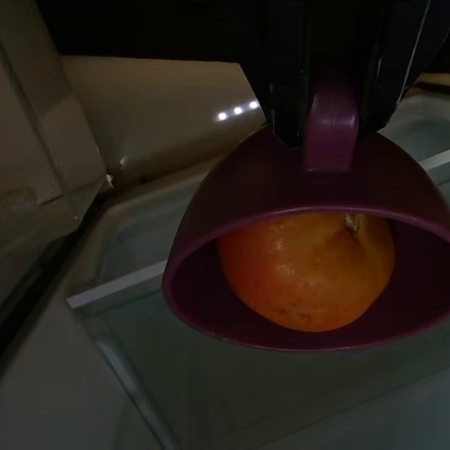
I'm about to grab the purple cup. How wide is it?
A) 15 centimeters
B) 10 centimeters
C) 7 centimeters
C
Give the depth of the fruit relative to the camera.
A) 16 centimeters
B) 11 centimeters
B
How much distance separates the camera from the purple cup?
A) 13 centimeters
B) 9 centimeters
B
